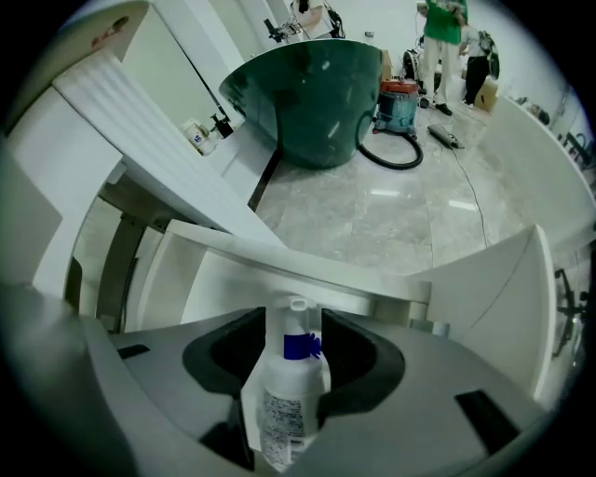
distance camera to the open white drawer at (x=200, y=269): 15.9 cm
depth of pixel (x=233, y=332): 6.3 cm
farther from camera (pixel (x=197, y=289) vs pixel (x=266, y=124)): pixel (x=266, y=124)
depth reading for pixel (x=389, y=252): 56.0 cm
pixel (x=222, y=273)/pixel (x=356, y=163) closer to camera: pixel (x=222, y=273)
